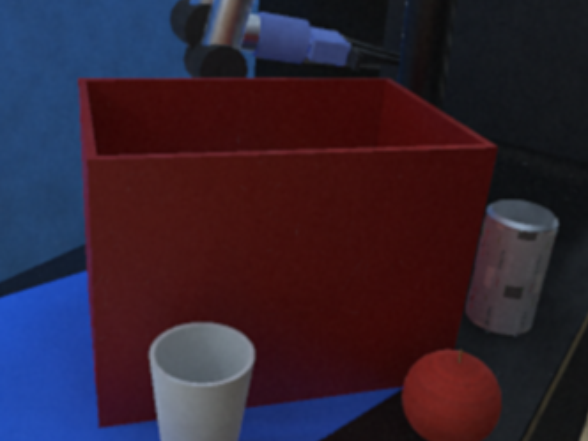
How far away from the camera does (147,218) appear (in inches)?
18.70

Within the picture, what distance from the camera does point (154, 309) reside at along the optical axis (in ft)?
1.666

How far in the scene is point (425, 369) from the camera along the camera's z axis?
54.0 cm

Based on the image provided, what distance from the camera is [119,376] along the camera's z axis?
0.524m

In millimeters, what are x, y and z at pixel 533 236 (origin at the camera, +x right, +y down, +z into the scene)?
(219, 15, 650)

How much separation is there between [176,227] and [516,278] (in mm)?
349

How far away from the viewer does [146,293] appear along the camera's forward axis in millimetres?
500

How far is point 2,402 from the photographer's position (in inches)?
21.85

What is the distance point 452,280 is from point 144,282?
250 millimetres

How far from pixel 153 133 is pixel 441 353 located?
323mm

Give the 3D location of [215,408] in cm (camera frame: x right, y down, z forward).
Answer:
(-5.1, 12.0, 45.1)

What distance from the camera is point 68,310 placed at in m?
0.677

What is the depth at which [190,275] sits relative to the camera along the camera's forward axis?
50.4 centimetres
